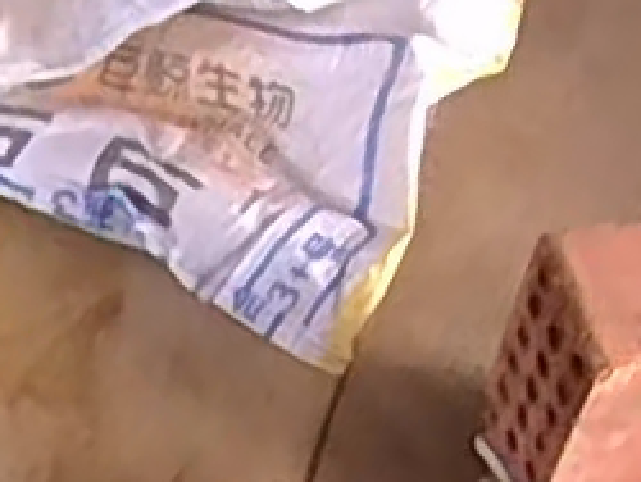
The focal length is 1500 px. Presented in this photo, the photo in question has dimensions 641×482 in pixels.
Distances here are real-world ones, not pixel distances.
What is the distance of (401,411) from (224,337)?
0.428 ft

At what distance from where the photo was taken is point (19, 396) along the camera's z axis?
102.4 centimetres

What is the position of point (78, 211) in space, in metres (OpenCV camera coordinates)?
(-0.170, -0.021, 1.054)

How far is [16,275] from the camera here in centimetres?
105.4

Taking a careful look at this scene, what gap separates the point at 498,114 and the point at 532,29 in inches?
4.00

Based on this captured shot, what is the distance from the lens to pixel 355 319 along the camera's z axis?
1015 mm

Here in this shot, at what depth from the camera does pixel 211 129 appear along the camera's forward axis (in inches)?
43.72

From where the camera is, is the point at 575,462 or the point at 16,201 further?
the point at 16,201

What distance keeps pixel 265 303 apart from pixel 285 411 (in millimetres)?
74

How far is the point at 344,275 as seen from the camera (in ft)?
3.368

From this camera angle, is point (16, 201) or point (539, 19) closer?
point (16, 201)

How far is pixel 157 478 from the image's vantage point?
39.18 inches

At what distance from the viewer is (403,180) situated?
3.422 feet

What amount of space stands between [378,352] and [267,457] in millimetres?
105

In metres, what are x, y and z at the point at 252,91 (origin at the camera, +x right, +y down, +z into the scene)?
(-0.050, -0.111, 1.114)

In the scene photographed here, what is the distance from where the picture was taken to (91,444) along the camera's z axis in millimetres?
1007

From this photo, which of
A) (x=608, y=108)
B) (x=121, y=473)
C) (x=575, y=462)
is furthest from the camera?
(x=608, y=108)

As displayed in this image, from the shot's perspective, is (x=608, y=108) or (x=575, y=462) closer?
(x=575, y=462)

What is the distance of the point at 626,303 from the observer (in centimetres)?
85.3

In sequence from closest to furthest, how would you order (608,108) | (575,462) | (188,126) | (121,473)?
(575,462), (121,473), (188,126), (608,108)

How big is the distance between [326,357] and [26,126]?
0.892 ft

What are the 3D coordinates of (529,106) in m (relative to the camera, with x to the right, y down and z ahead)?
(0.167, -0.108, 1.208)

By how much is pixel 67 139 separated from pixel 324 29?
0.657ft
